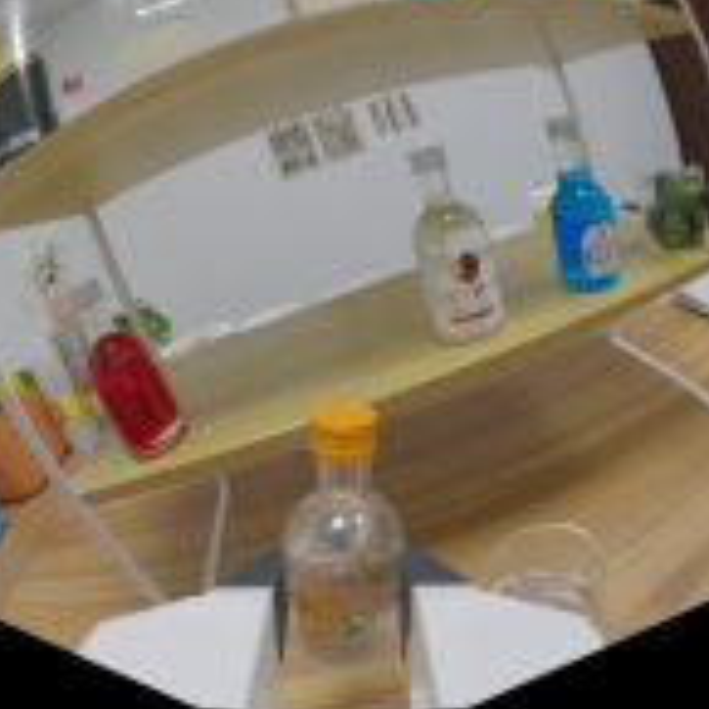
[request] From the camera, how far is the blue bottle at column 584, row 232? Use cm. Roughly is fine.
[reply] About 20 cm.
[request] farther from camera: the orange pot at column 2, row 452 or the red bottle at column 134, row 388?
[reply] The orange pot.
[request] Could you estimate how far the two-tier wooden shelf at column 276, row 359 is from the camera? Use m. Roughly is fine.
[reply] About 0.29 m.
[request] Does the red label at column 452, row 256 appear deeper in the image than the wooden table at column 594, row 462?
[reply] No.
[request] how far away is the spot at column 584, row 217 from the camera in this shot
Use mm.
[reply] About 198 mm.
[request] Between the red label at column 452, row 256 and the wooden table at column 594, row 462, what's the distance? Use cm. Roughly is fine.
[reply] About 23 cm.
